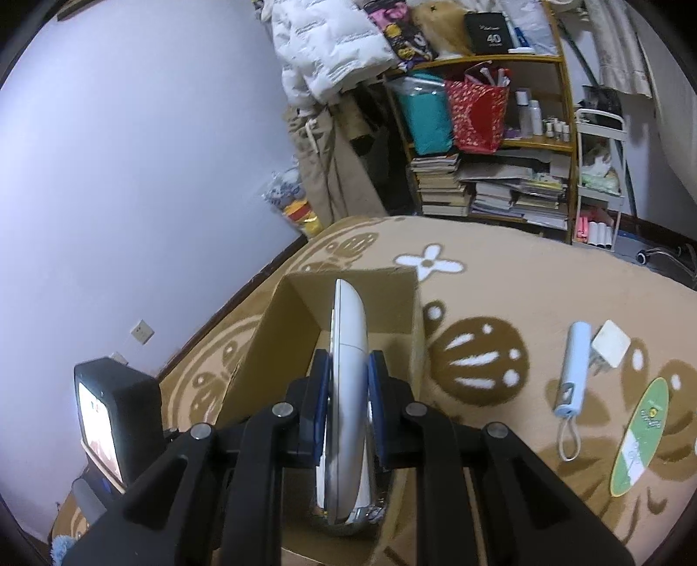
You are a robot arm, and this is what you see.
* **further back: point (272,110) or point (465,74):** Point (272,110).
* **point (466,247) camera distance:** 395 mm.
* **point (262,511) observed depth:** 39 mm.
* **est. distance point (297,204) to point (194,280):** 576 mm.
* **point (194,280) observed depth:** 1055 mm.
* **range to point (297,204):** 1156 mm.
